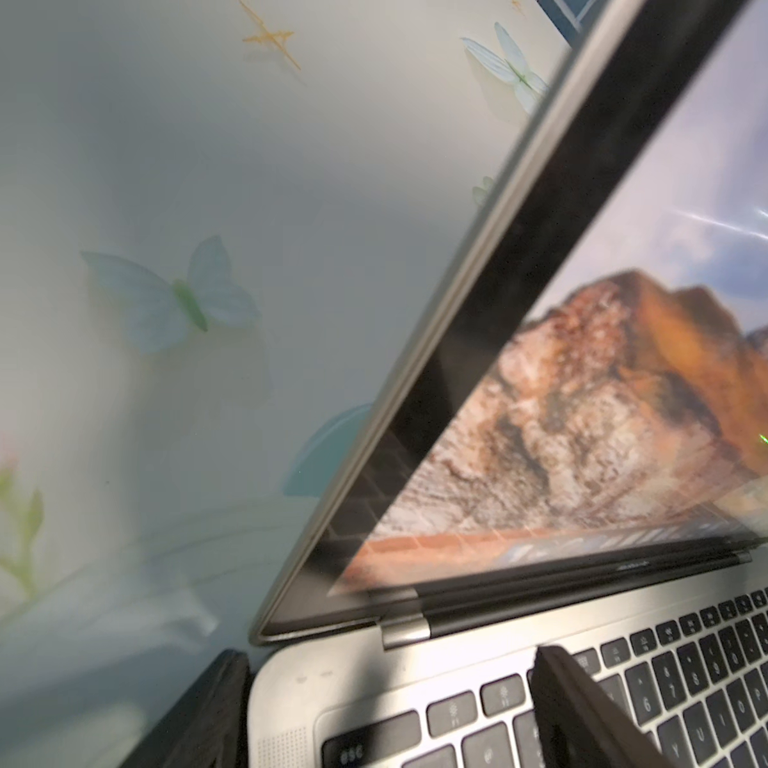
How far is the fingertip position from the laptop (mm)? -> 65 mm.
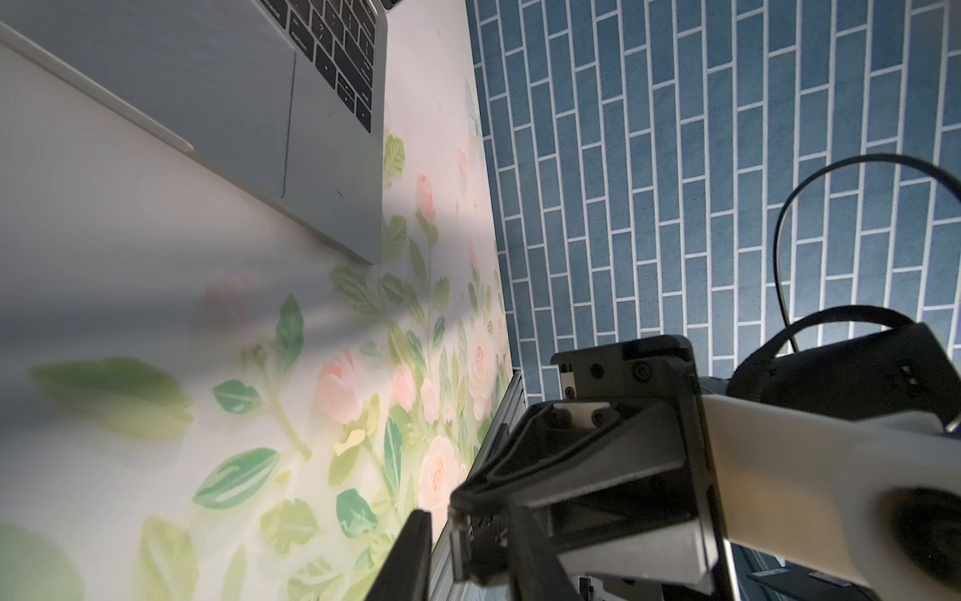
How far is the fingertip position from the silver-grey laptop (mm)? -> 197 mm.
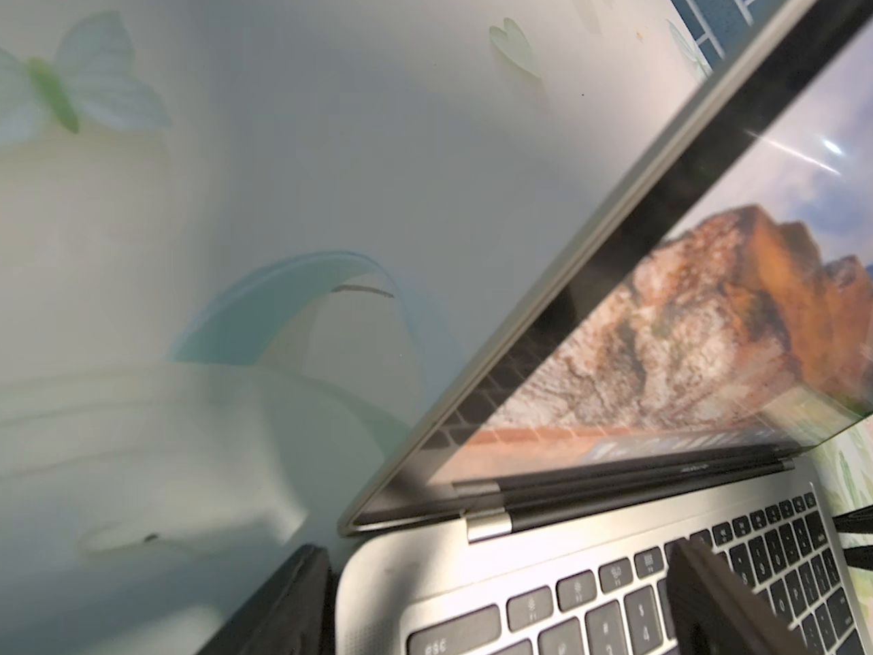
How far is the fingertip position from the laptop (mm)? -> 56 mm.
